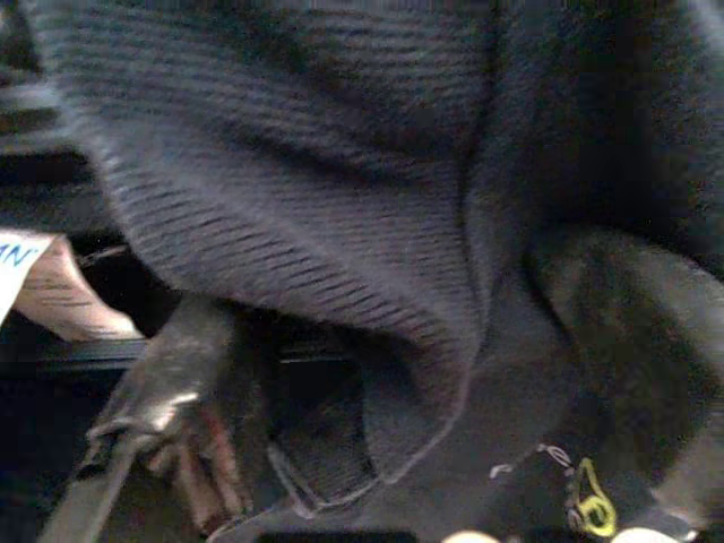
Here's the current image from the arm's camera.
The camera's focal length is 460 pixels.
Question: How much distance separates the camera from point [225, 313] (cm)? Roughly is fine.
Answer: 6 centimeters.

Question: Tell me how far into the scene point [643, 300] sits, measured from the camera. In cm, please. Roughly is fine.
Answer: 7 centimeters.

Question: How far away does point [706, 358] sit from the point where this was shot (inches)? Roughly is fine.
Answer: 3 inches.

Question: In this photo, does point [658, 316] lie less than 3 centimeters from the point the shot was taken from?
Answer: No.

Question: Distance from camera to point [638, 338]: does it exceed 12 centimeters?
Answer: No.

